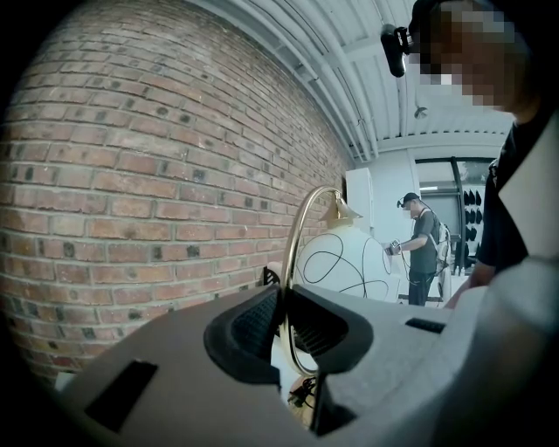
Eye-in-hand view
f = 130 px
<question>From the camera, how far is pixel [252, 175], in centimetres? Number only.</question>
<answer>51.0</answer>
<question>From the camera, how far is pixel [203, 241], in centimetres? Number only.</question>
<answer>37.3</answer>
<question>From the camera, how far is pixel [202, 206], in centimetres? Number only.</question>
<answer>36.9</answer>
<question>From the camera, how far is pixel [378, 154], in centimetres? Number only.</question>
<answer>195.3</answer>
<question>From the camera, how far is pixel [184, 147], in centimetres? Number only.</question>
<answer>31.4</answer>
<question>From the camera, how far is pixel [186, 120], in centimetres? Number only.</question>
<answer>30.2</answer>
